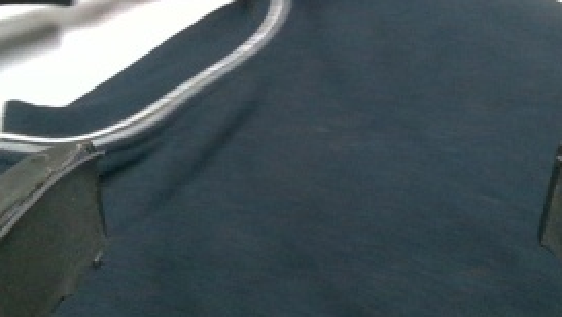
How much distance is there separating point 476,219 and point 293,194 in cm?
6.8

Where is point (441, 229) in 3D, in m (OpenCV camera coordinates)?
(0.058, 0.025, 0.161)

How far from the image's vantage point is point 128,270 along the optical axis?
15.6 centimetres

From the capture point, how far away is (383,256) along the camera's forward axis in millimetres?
154

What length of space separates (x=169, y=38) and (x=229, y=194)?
0.126m

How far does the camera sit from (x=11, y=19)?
28.2 cm

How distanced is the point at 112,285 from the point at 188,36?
0.155 meters

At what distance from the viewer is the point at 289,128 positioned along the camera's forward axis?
0.655ft

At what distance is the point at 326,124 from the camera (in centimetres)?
20.1

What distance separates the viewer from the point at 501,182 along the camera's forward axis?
0.175 meters

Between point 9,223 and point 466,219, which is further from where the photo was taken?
point 466,219

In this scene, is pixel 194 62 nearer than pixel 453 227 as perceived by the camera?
No

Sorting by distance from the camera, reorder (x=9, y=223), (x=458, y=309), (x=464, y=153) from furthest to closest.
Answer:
1. (x=464, y=153)
2. (x=458, y=309)
3. (x=9, y=223)

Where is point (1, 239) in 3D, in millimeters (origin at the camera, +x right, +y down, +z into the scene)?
(-38, 11, 62)

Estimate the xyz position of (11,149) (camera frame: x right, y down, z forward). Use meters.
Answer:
(-0.101, -0.004, 0.168)

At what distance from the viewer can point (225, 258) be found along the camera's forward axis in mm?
157

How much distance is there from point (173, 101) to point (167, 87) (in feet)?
0.046

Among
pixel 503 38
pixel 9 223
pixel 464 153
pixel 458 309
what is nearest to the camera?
pixel 9 223

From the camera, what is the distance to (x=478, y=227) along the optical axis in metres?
0.161

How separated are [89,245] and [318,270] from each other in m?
0.084

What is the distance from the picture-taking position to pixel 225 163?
0.187 meters

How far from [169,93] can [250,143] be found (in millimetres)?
49
